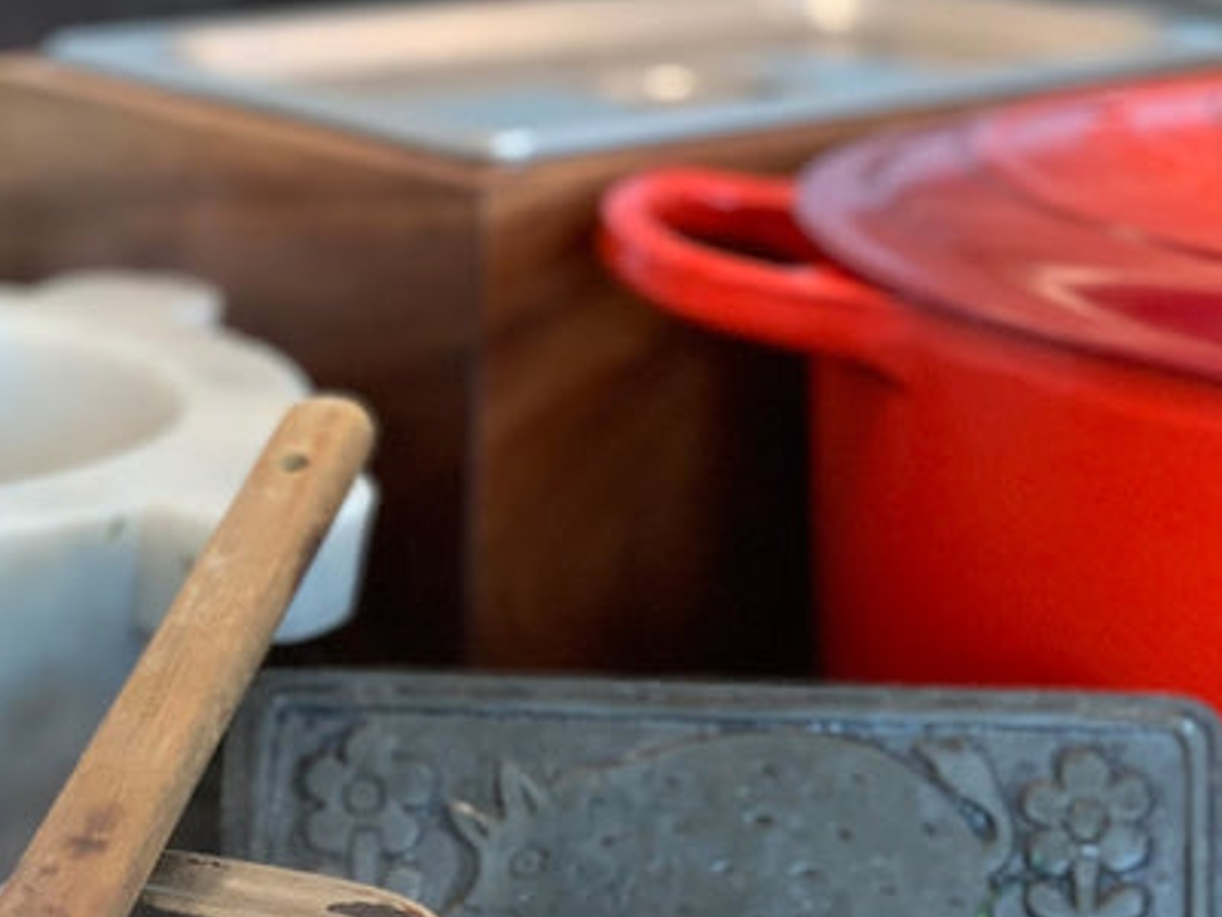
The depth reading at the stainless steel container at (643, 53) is 1.319 metres.
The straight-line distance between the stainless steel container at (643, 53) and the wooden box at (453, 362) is 0.272 metres.
